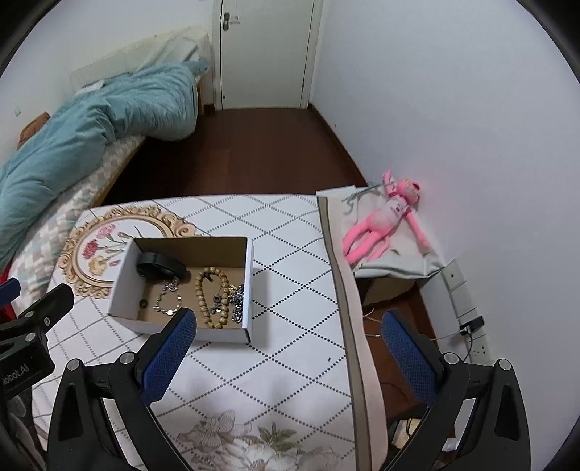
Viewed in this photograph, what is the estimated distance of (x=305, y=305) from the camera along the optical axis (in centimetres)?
30.8

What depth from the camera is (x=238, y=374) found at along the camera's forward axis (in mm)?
242

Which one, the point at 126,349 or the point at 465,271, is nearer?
the point at 126,349

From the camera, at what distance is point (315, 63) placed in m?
1.575

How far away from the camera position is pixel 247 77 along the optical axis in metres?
1.631

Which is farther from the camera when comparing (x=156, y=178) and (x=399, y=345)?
(x=156, y=178)

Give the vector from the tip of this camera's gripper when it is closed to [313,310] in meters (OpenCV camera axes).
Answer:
(0.033, 0.054, 0.176)

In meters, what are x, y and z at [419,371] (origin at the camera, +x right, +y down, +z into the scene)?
(0.051, 0.049, 0.067)

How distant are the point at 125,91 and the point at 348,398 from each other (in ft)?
4.770

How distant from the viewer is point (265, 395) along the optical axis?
0.750 ft

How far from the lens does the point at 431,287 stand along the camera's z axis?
671mm

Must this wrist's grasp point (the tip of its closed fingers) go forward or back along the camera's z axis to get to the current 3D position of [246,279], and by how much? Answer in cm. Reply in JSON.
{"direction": "forward", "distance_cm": 11.7}

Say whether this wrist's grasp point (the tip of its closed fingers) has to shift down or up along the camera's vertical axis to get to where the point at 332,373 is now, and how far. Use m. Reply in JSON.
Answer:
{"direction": "down", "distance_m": 0.128}

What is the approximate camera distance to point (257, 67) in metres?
1.563

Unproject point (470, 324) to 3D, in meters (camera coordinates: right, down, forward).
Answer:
(0.484, 0.209, 0.424)

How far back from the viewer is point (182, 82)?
1.002 meters

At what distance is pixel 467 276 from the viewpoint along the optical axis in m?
0.509

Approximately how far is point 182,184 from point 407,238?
1.137 m

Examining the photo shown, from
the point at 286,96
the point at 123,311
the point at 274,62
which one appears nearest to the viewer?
the point at 123,311

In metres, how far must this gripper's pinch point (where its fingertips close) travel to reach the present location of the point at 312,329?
0.179

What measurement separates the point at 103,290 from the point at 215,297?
0.695ft

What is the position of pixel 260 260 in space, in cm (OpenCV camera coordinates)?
(-4.4, 2.3, 34.8)

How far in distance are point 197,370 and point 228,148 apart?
143.2cm

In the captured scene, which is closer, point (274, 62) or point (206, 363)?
point (206, 363)

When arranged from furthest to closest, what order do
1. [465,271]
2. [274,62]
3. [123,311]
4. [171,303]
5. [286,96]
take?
[286,96] → [274,62] → [465,271] → [171,303] → [123,311]

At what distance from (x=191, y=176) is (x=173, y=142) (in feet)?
1.841

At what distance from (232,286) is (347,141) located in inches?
50.83
